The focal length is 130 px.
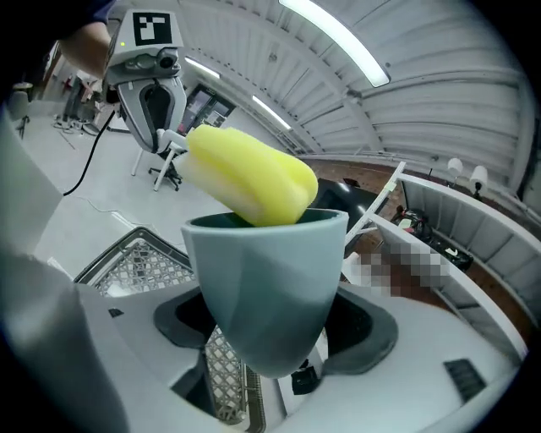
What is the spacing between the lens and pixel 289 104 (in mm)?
2395

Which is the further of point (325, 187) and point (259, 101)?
point (259, 101)

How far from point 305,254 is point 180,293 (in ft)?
0.26

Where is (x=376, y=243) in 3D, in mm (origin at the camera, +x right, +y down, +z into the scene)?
(1178, 307, 1171)

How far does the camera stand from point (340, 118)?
6.035ft

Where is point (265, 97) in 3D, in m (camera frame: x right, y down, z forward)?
(-0.131, -2.978, 2.510)

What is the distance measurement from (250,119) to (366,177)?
4273 millimetres

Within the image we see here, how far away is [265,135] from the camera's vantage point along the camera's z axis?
427.7 cm

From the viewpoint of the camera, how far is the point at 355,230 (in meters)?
0.85

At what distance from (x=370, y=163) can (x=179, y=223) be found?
121.32 inches

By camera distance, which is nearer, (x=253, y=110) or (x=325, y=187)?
(x=325, y=187)

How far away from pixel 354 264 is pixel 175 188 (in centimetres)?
271.5

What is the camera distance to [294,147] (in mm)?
4338

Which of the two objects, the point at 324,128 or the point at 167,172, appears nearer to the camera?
the point at 167,172

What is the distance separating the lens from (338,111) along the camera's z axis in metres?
1.70

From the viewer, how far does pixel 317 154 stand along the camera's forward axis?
3.32 m

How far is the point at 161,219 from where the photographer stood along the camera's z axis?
129.0cm
